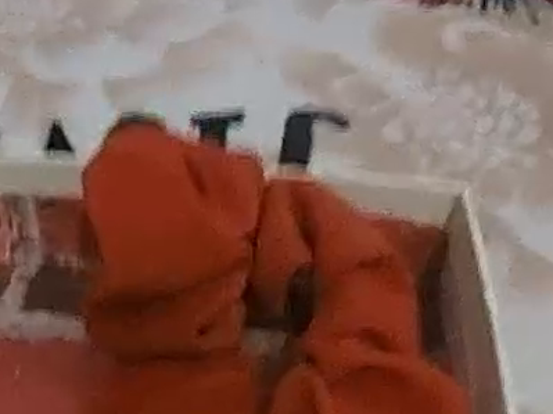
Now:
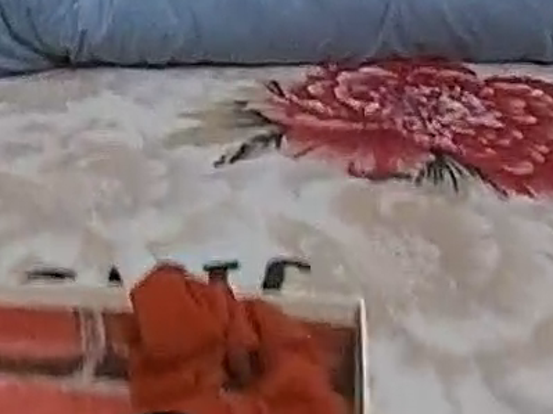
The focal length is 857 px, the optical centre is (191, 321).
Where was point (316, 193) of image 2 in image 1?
[347, 17]
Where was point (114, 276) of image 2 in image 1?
[57, 139]
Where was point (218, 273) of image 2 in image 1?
[213, 130]
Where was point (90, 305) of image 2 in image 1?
[17, 189]
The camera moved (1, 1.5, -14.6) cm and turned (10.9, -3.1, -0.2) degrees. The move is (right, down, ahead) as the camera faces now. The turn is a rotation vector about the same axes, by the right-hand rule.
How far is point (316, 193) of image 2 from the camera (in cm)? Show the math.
In image 1: (347, 17)
Lens distortion: too large to triangulate
Depth ≈ 49.0 cm
